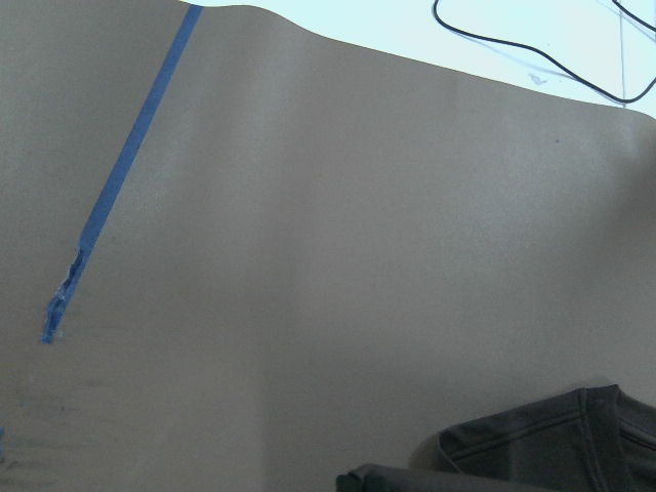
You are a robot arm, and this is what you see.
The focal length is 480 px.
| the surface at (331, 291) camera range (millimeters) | 283 |
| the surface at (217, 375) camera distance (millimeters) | 259 |
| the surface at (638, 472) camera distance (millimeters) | 261 |
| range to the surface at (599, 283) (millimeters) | 304 |
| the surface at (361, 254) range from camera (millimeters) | 294 |
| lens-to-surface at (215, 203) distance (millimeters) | 297 |
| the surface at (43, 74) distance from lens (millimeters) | 319 |
